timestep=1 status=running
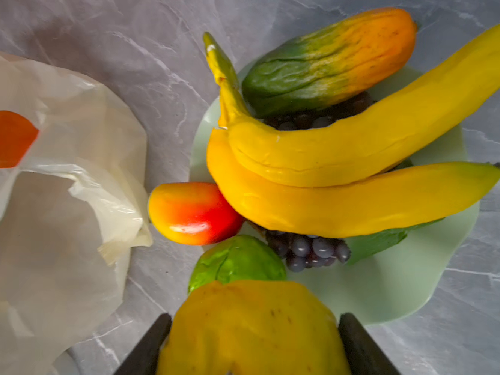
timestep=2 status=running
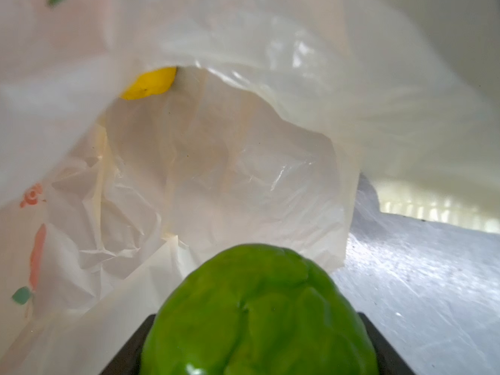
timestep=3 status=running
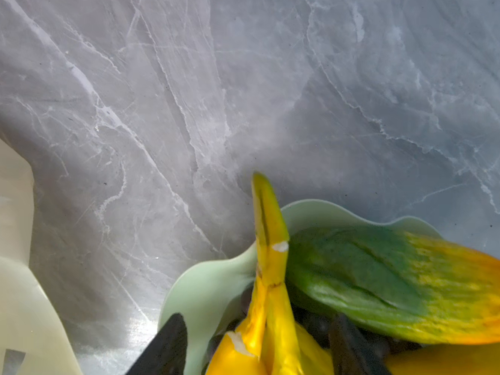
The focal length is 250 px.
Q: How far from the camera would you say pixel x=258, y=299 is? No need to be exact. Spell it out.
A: Eleven centimetres.
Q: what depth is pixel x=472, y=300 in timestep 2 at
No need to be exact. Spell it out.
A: Fourteen centimetres.
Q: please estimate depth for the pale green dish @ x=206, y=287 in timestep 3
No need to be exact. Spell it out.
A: Fifteen centimetres.
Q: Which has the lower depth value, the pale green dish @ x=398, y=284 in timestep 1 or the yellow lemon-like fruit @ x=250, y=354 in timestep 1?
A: The yellow lemon-like fruit.
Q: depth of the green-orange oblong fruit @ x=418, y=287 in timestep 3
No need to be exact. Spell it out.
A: Ten centimetres.
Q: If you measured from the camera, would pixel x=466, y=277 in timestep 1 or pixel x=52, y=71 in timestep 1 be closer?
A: Pixel x=466, y=277 in timestep 1.
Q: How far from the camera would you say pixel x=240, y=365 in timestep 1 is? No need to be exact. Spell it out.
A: Seven centimetres.
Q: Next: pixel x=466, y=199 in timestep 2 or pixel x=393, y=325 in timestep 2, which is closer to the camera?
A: Pixel x=466, y=199 in timestep 2.
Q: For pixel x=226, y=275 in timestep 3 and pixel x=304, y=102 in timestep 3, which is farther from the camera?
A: Pixel x=304, y=102 in timestep 3.
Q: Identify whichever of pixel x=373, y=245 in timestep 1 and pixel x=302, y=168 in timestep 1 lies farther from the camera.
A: Pixel x=373, y=245 in timestep 1.
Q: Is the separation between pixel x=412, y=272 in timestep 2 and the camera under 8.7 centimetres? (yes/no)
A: No.
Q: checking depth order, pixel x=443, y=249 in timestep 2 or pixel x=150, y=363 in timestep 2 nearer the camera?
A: Pixel x=150, y=363 in timestep 2.
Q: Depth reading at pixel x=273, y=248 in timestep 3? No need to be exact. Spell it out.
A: Nine centimetres.
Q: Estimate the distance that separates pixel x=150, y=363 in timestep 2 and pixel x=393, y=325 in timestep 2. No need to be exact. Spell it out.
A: Seventeen centimetres.
